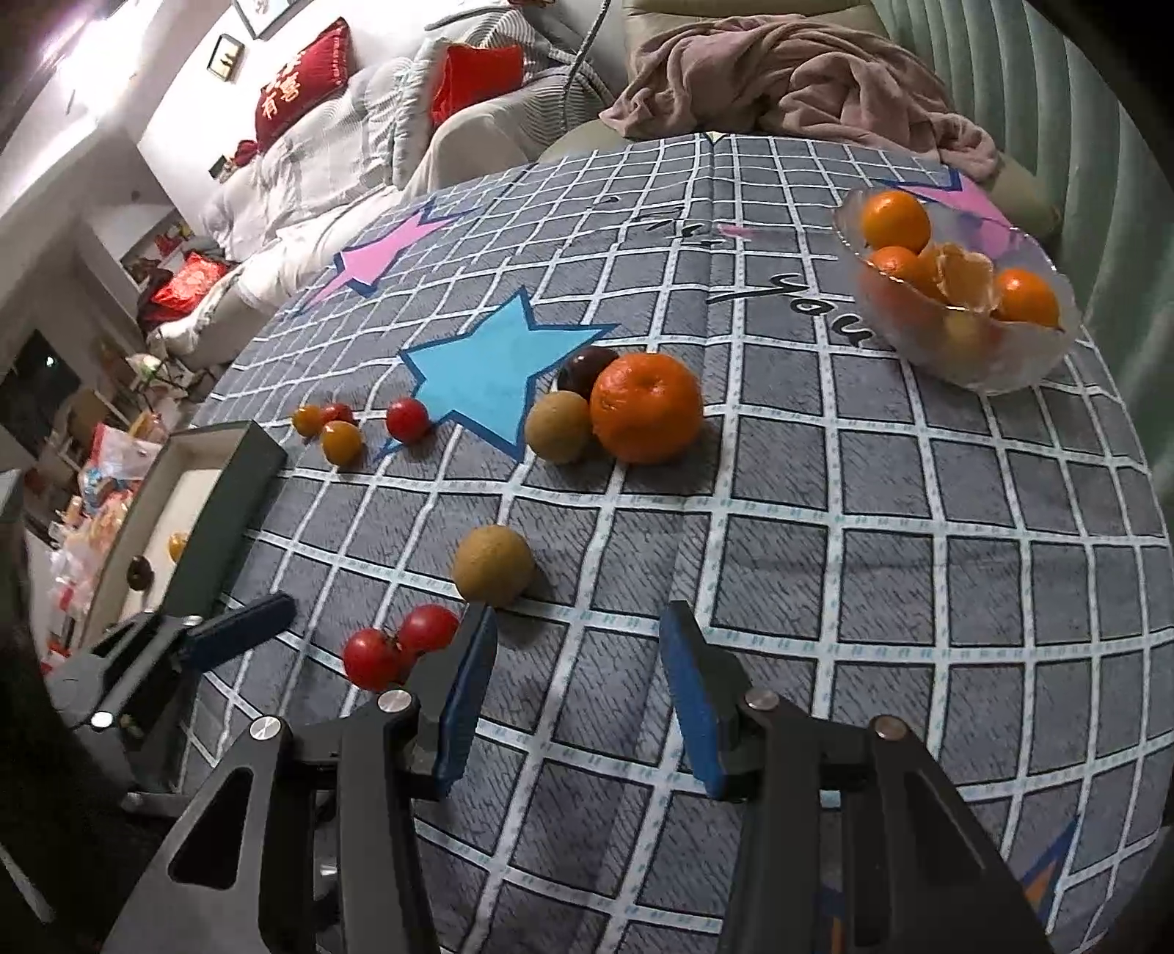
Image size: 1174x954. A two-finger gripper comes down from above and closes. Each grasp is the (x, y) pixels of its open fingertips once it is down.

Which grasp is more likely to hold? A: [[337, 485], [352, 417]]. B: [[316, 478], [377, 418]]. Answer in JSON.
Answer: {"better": "B", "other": "blocked"}

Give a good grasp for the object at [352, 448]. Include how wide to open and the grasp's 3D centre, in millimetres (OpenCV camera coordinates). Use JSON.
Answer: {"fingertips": [[319, 480], [374, 418]], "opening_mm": 44, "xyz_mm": [-121, -28, 217]}

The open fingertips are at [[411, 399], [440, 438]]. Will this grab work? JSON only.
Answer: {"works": true}

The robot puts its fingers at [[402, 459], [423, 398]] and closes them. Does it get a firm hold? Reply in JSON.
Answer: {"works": true}

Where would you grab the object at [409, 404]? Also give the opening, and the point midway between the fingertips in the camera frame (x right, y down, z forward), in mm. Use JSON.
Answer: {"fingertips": [[396, 481], [426, 382]], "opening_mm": 64, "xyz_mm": [-80, -36, 208]}

